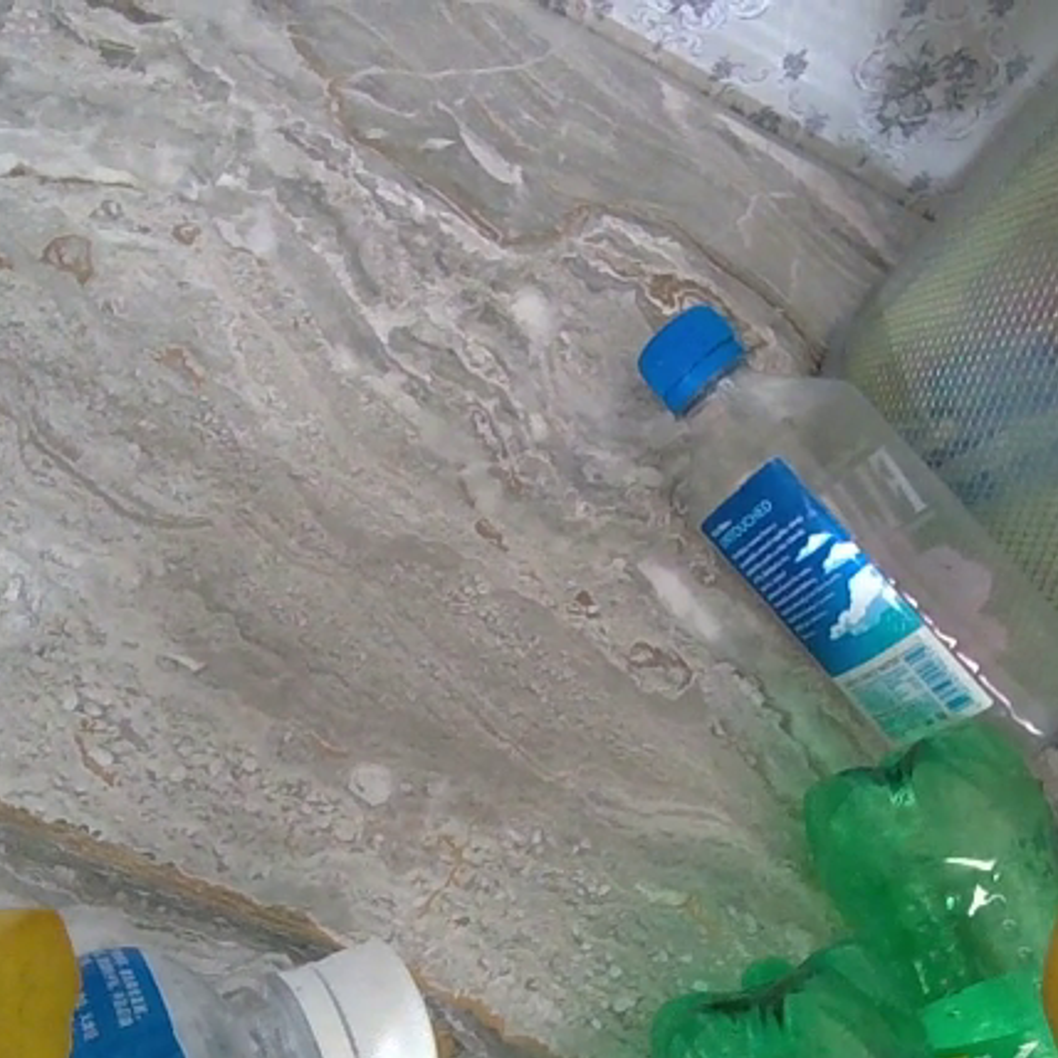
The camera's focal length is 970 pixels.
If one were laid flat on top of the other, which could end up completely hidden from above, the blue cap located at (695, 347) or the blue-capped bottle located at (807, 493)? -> the blue cap
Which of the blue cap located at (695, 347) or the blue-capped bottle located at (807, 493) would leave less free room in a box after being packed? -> the blue-capped bottle
